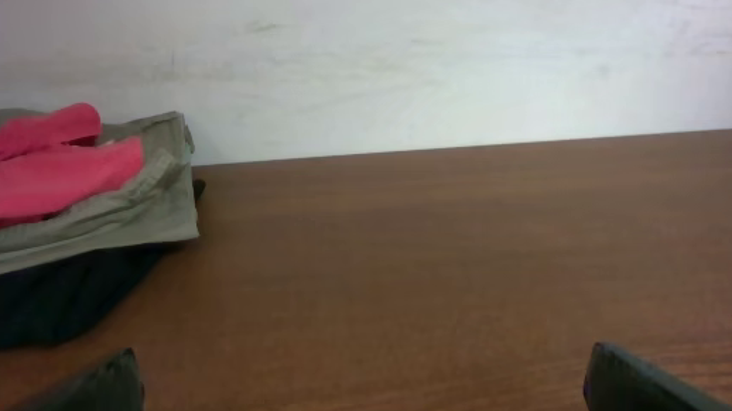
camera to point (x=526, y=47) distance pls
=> 59.7cm or so.
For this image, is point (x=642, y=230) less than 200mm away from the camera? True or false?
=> false
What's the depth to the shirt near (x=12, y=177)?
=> It's roughly 39.0cm from the lens.
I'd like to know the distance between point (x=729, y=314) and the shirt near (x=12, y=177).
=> It comes to 59.5cm.
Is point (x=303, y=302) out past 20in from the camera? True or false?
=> false
